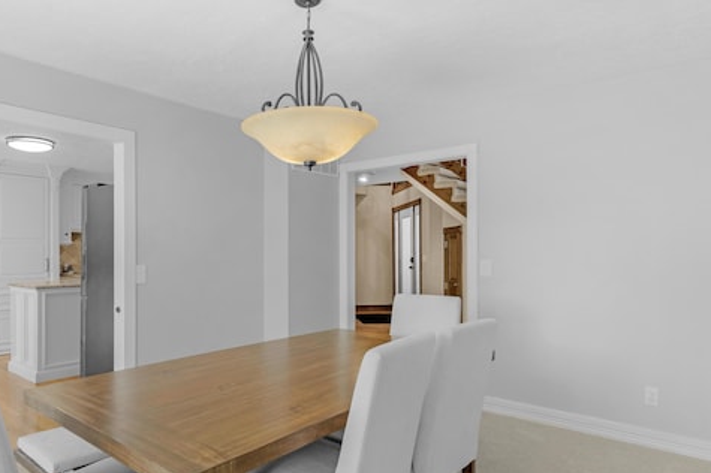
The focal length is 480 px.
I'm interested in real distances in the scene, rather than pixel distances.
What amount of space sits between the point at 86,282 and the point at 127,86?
5.37ft

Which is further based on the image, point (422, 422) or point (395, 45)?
point (395, 45)

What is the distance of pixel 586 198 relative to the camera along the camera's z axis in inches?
130

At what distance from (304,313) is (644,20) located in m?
3.07

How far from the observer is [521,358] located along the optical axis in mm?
3495

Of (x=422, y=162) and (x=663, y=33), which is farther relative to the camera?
(x=422, y=162)

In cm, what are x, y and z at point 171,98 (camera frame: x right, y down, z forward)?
(-134, -101, 343)

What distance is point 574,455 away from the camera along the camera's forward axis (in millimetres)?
2821

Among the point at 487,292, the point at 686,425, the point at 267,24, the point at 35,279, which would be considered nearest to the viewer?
the point at 267,24

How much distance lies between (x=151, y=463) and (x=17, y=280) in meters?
5.46

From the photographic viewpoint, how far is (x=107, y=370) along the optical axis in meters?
3.68

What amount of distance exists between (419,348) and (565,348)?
230 centimetres

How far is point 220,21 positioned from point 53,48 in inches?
40.3

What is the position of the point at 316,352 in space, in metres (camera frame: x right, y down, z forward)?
(-0.19, 0.56, 2.29)

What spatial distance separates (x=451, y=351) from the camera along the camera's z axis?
5.45 feet

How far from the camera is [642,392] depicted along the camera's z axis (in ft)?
10.1

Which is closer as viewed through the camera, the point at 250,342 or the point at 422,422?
the point at 422,422

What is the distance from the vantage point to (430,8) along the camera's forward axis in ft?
7.50

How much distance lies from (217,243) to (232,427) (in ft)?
8.65

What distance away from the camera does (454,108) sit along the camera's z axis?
378 centimetres

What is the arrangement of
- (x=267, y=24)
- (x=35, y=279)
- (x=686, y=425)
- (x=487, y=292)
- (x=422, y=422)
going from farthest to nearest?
(x=35, y=279) → (x=487, y=292) → (x=686, y=425) → (x=267, y=24) → (x=422, y=422)

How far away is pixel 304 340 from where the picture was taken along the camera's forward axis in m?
2.60

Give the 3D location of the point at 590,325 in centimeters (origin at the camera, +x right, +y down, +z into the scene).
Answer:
(152, 58, 326)
